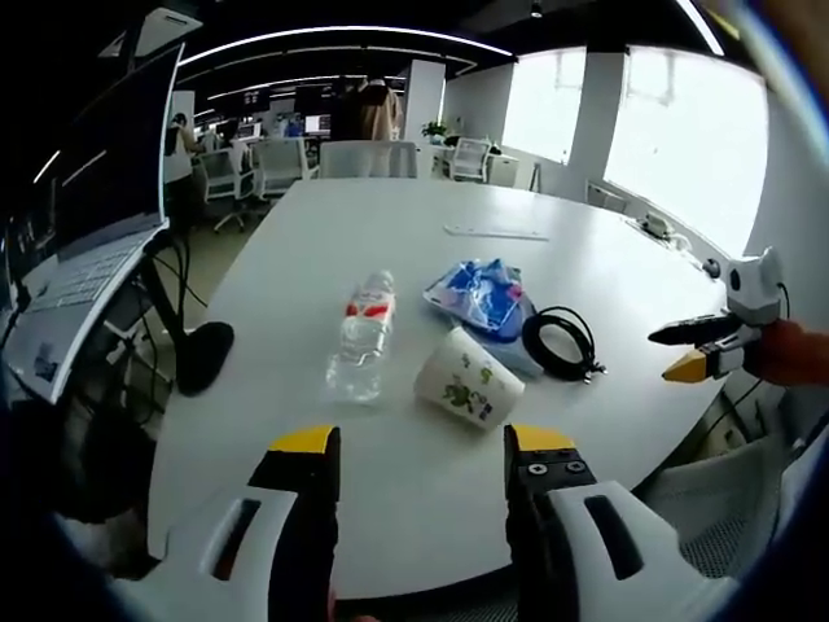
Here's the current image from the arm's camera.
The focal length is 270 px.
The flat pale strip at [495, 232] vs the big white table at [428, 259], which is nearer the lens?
That would be the big white table.
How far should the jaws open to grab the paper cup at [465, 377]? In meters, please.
About 0.058 meters, judging by the image.
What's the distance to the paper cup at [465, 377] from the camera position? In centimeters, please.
The camera is 21.3 centimeters from the paper cup at [465, 377].
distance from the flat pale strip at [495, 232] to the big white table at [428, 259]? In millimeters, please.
The distance is about 248 millimeters.
